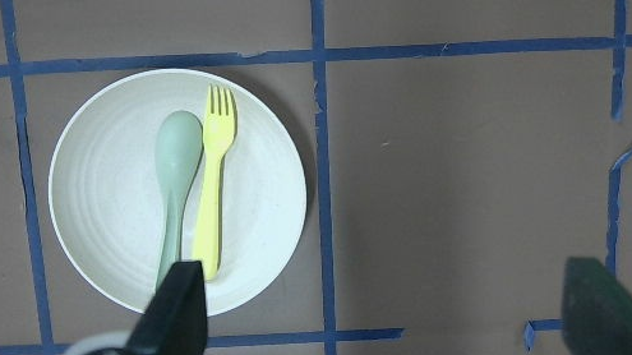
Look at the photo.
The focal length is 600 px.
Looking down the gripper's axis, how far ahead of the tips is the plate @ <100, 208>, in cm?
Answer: I'd say 30.2 cm.
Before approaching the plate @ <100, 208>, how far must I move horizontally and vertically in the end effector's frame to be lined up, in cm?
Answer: The in-plane displacement from the gripper axis to the plate @ <100, 208> amounts to 21.0 cm to the left and 8.8 cm down.
